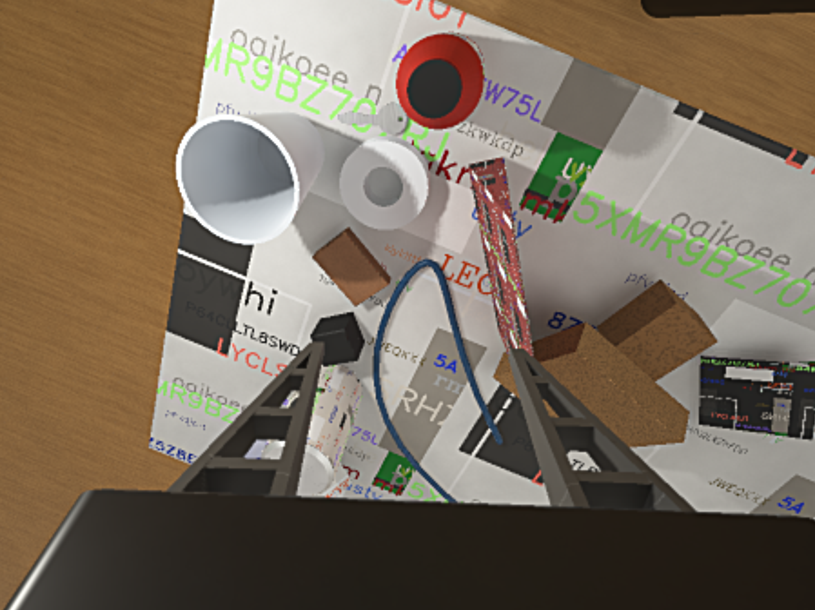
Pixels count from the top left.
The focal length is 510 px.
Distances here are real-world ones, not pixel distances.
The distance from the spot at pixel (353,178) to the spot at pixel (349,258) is 72 mm.
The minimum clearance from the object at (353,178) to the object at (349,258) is 18 mm.
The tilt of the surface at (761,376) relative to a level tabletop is 20°.
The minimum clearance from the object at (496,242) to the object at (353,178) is 31 mm.
